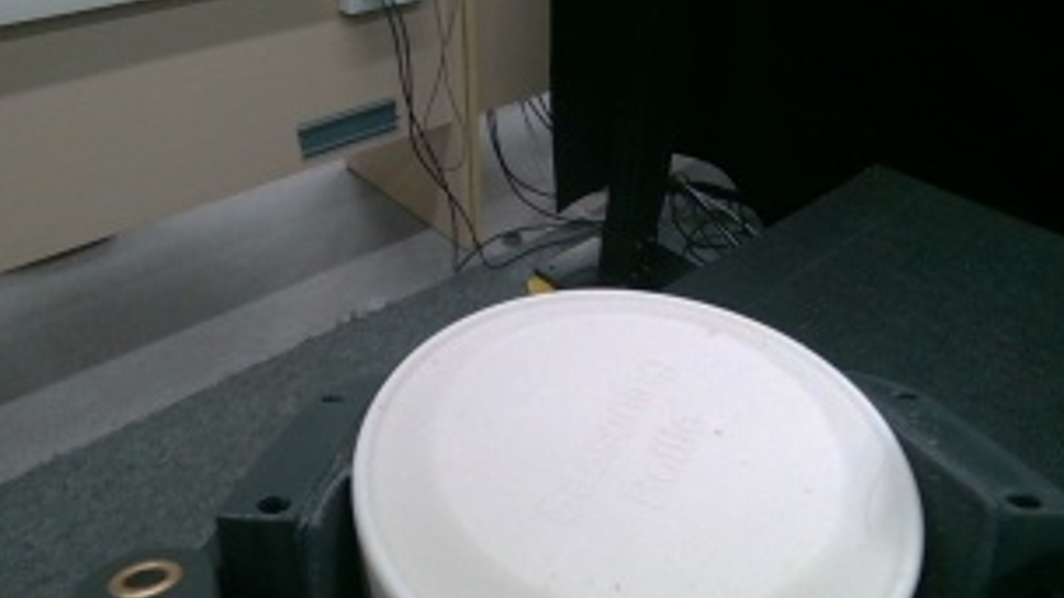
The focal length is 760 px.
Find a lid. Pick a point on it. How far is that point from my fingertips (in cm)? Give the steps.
Where the fingertips would meet: pixel (597, 433), depth ≈ 11.4 cm
Lid: pixel (638, 487), depth ≈ 7.3 cm
Forward = object depth − fingertip depth = 7.3 − 11.4 = -4.1 cm
Right of the fingertips ≈ 0.0 cm
Down from the fingertips ≈ 0.3 cm
Total distance = √(forward² + right² + down²) = √((-4.1)² + 0.0² + 0.3²) = 4.1 cm
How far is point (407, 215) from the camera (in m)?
2.064
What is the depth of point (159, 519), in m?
1.337
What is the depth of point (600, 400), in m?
0.080
